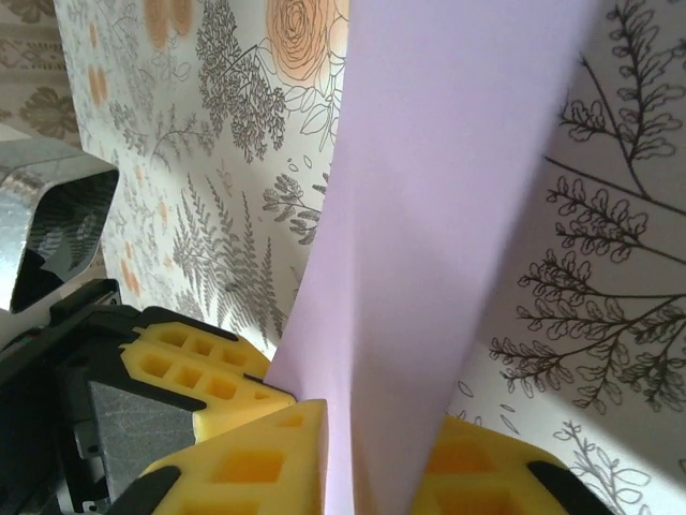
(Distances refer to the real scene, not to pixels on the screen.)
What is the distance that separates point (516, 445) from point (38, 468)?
0.488ft

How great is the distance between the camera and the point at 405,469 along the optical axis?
0.061 meters

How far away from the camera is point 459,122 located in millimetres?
78

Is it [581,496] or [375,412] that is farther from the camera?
[375,412]

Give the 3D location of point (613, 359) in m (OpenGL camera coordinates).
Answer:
(0.054, -0.021, -0.083)

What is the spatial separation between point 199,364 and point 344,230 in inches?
3.21

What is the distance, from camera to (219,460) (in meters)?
0.065

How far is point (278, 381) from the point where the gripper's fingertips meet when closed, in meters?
0.067

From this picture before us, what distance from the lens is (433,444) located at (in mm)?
70

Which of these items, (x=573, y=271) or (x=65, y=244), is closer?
(x=573, y=271)

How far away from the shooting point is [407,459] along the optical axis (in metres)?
0.064

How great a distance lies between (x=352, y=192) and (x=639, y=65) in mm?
62

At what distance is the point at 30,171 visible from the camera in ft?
0.356

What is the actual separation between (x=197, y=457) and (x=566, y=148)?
0.086 m

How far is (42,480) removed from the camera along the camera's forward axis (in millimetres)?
138

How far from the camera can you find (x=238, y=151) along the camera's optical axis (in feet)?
0.628

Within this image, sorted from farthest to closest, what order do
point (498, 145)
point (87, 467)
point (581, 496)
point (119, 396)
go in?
point (87, 467)
point (119, 396)
point (498, 145)
point (581, 496)

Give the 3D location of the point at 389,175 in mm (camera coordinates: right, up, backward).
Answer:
(9, 18, -91)

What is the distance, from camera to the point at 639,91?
7.0 cm

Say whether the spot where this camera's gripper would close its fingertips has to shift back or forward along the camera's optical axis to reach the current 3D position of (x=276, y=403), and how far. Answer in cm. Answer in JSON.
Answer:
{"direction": "forward", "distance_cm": 5.4}

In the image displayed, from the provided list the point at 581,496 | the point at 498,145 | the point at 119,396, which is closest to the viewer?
the point at 581,496

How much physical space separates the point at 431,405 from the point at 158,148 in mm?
276

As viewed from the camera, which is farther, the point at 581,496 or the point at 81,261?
the point at 81,261

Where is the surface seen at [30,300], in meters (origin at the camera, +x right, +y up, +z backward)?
(-0.093, -0.013, -0.122)

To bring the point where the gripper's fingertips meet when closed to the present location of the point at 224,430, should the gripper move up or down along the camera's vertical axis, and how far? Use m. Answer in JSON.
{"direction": "down", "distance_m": 0.020}

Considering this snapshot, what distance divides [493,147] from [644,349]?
0.048m

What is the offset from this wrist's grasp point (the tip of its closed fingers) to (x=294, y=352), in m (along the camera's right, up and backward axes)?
(-0.019, 0.003, -0.051)
